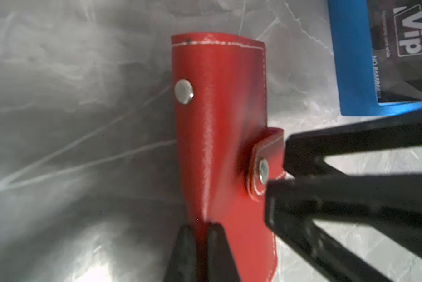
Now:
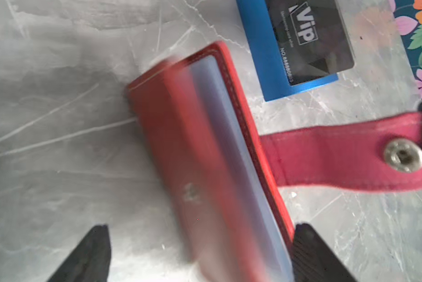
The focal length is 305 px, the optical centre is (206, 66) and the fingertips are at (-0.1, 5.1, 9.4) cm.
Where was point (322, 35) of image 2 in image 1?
out of view
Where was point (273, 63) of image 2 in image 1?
[361, 72]
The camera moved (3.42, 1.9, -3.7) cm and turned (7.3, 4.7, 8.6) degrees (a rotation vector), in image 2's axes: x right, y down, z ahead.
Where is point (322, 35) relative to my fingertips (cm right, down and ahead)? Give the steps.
Same point in image 1: out of view, so can't triangulate
Estimated depth ≈ 24.3 cm
Right of the camera ≈ 9.3 cm
Down from the camera ≈ -2.3 cm
From the fingertips = (right, down, depth) - fingertips = (9.3, -2.3, 24.3) - (-0.1, 5.1, 9.4) = (9.4, -7.4, 14.9) cm
Between the fingers? no
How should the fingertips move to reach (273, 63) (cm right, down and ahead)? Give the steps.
Same point in image 1: (361, 72)
Lens distortion: small
With the camera's turn undone = (361, 72) rotated by (-7.3, -4.7, -8.6) degrees = (334, 89)
Parallax in x = 334 - 273 = 61 px
Pixels from centre = 334 - 206 = 128 px
Depth = (focal length · move right - pixels from centre · move ahead) / parallax = (305 · 3.42 - 128 · (-3.7)) / 61 = (1043.1 - (-473.6)) / 61 = 1516.7 / 61 = 24.9 cm
Right of the camera = (x - centre x) · depth / focal length = (273 - 206) · 24.9 / 305 = 5.5 cm
Down from the camera = (y - centre y) · depth / focal length = (63 - 66) · 24.9 / 305 = -0.2 cm
From the fingertips = (right, down, depth) - fingertips = (5.5, -0.2, 24.9) - (-0.1, 5.1, 9.4) = (5.6, -5.3, 15.5) cm
Between the fingers? no
